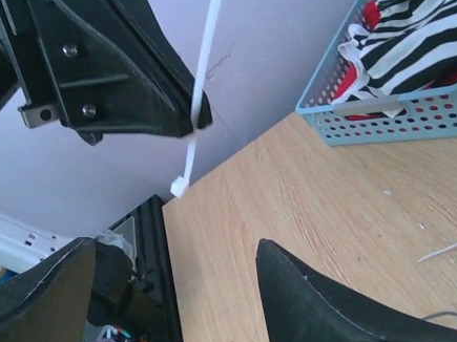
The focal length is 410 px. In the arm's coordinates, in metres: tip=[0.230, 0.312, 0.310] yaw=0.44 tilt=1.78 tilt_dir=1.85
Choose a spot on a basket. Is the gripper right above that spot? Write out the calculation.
Basket: pixel (448, 111)
Going straight down, the gripper lands: below the image
Error right in the image ≈ 0.181 m
Error up in the image ≈ 0.311 m
Image right, in the arm's axes = (cos(yaw), sin(yaw)) = (cos(0.44), sin(0.44)) = (0.905, 0.426)
Image up, in the arm's axes = (-sin(yaw), cos(yaw)) = (-0.426, 0.905)
Move = error right * image right + error up * image up = 0.181 * (0.905, 0.426) + 0.311 * (-0.426, 0.905) = (0.031, 0.359) m
New position = tip + move = (0.230, 0.312) + (0.031, 0.359) = (0.261, 0.671) m
Distance to move = sqrt(0.031^2 + 0.359^2) = 0.360 m
Lined up (within 0.02 m)? 0.360 >= 0.02, so no
